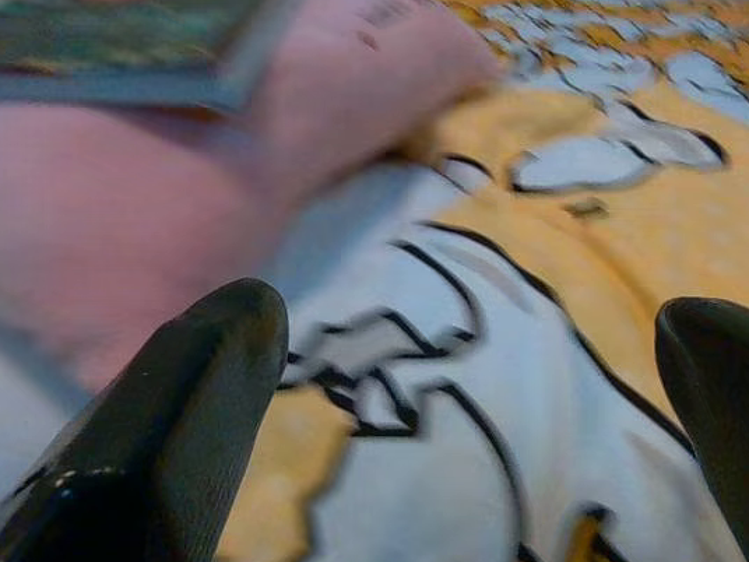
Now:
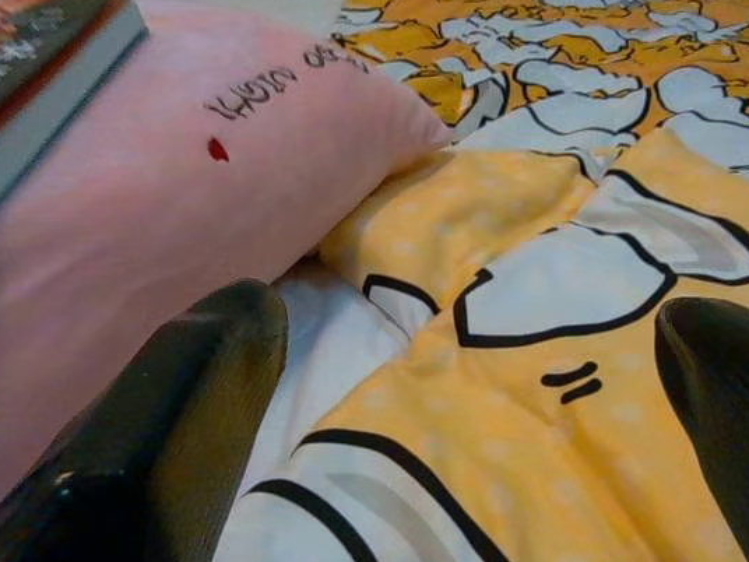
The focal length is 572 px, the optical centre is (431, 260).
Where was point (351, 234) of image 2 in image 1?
[431, 129]
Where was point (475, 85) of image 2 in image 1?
[513, 52]
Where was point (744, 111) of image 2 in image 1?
[732, 85]
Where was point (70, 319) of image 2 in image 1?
[299, 118]
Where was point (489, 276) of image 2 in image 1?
[529, 155]
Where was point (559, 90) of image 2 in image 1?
[582, 61]
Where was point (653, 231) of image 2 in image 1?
[647, 140]
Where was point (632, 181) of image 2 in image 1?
[636, 109]
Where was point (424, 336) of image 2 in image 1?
[486, 186]
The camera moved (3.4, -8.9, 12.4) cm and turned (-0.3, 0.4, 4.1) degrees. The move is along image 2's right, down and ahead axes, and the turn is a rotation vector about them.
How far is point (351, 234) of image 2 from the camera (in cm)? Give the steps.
Match in image 1: (431, 129)
Lens distortion: small
Without the rotation = (431, 129) rotated by (0.3, -0.4, -4.1) degrees = (418, 126)
Shift in y = 126 − 234 = -108 px
Pixels from centre = 126 − 260 = -134 px
Depth = (focal length × move down − pixels from centre × move ahead) ÷ shift = (572 × (-8.9) − (-134) × 12.4) ÷ (-108) = (-5090.8 − (-1661.6)) ÷ (-108) = -3429.2 ÷ (-108) = 31.8 cm
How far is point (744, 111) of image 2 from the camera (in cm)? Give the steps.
Match in image 1: (732, 85)
Lens distortion: small
Without the rotation = (732, 85) rotated by (0.3, -0.4, -4.1) degrees = (714, 61)
Shift in y = 61 − 111 = -50 px
Pixels from centre = 61 − 260 = -199 px
Depth = (focal length × move down − pixels from centre × move ahead) ÷ shift = (572 × (-8.9) − (-199) × 12.4) ÷ (-50) = (-5090.8 − (-2467.6)) ÷ (-50) = -2623.2 ÷ (-50) = 52.5 cm
